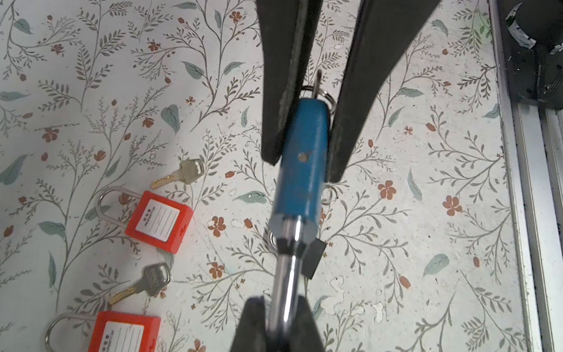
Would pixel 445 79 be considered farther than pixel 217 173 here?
Yes

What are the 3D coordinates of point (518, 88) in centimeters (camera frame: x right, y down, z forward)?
(26.4, -9.3, 35.1)

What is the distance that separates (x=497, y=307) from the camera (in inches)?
11.61

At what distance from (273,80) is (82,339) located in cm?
28.7

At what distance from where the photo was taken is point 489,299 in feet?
0.972

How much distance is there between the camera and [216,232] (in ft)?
0.998

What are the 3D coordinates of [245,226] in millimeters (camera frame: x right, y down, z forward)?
(-34, 42, 307)

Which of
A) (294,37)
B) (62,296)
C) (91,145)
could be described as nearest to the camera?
(294,37)

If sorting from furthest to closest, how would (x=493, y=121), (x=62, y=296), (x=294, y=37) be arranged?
(x=493, y=121)
(x=62, y=296)
(x=294, y=37)

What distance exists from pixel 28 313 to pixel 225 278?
16.4 centimetres

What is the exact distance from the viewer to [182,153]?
0.326m

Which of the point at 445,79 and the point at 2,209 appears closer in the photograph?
the point at 2,209

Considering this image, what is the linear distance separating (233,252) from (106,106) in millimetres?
204

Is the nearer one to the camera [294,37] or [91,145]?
[294,37]

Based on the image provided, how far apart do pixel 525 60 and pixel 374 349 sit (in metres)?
0.343

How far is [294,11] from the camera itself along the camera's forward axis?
0.258ft

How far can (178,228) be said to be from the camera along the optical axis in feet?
0.932

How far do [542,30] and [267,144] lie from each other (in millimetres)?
414

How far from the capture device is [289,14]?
79 millimetres

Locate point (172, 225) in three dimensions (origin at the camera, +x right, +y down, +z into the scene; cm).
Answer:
(-9.5, 3.9, 28.5)

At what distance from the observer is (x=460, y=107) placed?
1.160ft

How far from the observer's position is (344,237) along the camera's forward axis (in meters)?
0.307

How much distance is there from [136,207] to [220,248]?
82 mm
